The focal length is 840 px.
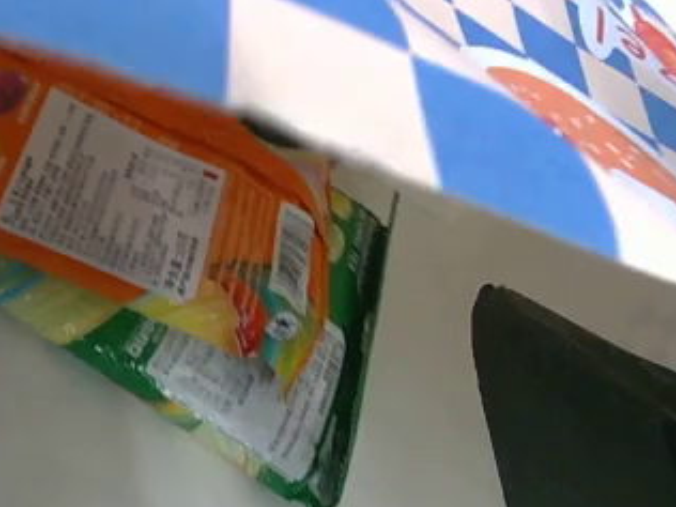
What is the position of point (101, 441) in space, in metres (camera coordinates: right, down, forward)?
(-0.069, 0.055, 0.240)

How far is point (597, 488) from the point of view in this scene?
0.345ft

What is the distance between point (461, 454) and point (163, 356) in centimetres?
14.7

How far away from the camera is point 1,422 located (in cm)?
22.2

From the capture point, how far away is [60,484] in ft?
0.740

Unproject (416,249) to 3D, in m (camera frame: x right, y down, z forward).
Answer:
(0.035, -0.002, 0.397)

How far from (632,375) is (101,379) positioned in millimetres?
180

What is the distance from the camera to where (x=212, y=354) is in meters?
0.259

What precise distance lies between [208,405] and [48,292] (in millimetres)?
60

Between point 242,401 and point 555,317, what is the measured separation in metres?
0.151

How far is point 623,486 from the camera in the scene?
98 millimetres

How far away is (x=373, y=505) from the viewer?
0.296 meters

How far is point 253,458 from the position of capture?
264 millimetres

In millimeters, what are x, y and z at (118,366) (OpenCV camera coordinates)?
(-65, 33, 244)

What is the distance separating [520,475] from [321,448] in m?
0.152

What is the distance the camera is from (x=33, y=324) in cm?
23.4

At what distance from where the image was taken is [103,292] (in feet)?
0.763
